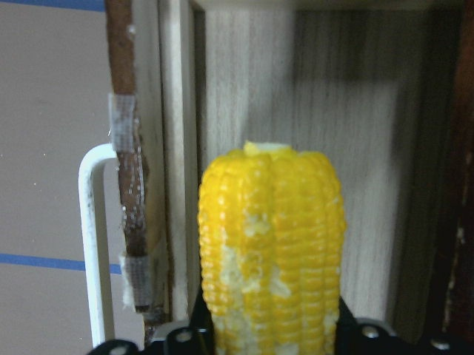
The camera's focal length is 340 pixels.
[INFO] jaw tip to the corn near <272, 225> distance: 2.7 in
